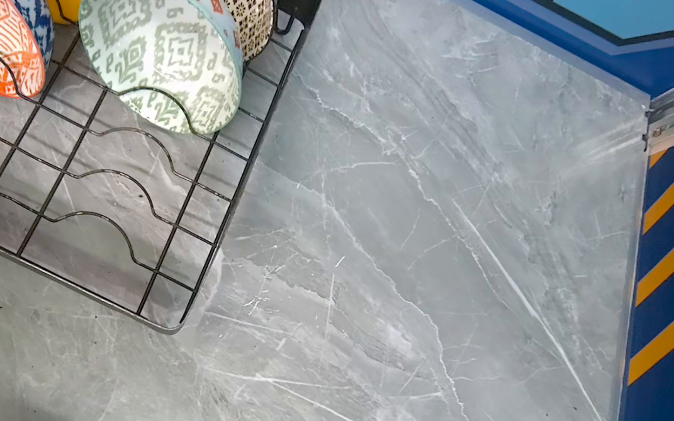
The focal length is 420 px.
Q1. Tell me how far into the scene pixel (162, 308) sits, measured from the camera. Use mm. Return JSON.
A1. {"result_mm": 294}

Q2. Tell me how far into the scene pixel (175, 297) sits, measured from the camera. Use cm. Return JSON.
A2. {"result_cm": 30}

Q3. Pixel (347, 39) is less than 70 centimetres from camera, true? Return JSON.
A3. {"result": true}

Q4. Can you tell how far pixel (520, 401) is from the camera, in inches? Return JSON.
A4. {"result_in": 16}

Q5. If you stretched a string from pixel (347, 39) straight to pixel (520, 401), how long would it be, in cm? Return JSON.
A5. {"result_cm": 34}

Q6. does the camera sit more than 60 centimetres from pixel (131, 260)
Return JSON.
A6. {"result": false}

